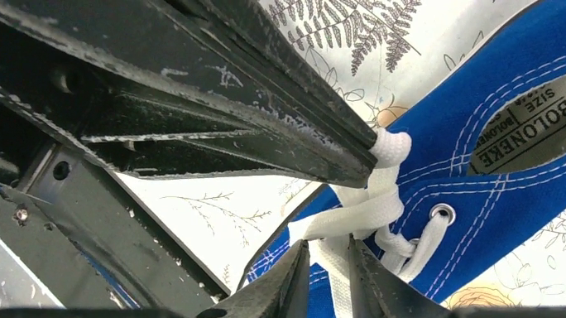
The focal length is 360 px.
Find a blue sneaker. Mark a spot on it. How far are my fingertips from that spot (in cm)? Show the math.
Where the fingertips would meet: pixel (328, 246), depth ≈ 14.9 cm
Blue sneaker: pixel (554, 99), depth ≈ 14.6 cm
Forward = object depth - fingertip depth = 14.6 - 14.9 = -0.3 cm
Right of the fingertips ≈ 9.3 cm
Down from the fingertips ≈ -6.1 cm
Total distance = √(forward² + right² + down²) = √((-0.3)² + 9.3² + (-6.1)²) = 11.1 cm
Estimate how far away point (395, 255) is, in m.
0.139
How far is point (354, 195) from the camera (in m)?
0.133
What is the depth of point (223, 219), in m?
0.232
